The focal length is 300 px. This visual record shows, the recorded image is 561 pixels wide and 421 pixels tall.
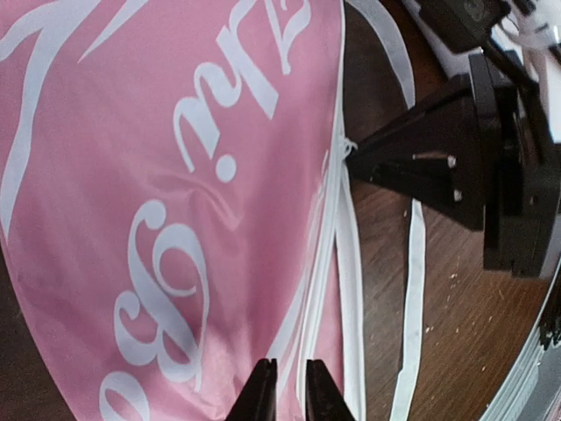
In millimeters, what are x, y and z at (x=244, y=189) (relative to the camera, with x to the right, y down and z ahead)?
(-20, -14, 138)

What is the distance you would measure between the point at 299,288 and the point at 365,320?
54 mm

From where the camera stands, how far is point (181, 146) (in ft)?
0.41

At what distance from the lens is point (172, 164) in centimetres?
12.3

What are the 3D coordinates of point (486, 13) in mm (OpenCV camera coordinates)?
(59, -61, 59)

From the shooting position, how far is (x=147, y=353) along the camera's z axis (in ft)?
0.38

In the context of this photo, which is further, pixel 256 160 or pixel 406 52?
pixel 406 52

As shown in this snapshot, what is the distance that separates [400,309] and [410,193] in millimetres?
84

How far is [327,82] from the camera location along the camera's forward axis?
15.8cm

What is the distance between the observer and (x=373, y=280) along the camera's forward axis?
0.17 m

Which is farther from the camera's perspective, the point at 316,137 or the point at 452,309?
the point at 452,309

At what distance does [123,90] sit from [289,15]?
4.06 inches

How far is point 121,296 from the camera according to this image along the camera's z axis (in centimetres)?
11.3

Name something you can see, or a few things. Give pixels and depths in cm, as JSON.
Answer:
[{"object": "bag", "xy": [176, 192], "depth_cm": 12.4}]

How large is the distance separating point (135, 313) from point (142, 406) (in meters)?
0.05

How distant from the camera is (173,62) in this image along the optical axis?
0.12 m

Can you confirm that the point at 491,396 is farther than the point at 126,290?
Yes

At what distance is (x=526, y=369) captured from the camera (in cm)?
28.9
